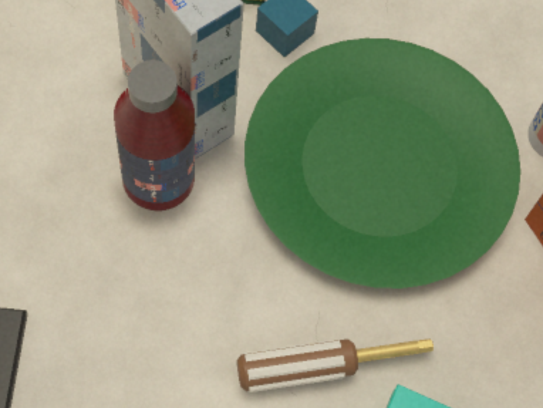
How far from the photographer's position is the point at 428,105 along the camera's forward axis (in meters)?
0.844

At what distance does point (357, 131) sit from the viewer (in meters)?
0.834

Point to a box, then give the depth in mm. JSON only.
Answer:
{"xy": [178, 17], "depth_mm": 663}

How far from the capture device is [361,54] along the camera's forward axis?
2.785 ft

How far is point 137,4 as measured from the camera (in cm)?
71.7

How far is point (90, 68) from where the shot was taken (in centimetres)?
84.5

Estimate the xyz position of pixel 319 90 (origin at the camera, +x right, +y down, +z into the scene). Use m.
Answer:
(0.035, -0.085, 0.839)

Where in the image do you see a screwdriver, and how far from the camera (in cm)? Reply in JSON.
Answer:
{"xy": [314, 361], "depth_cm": 74.0}

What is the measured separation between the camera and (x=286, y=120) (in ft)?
2.711

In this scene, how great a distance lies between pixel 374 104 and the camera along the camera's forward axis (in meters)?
0.844

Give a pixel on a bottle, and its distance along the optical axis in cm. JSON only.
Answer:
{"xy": [155, 137], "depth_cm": 70.6}

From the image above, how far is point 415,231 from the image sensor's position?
805 millimetres
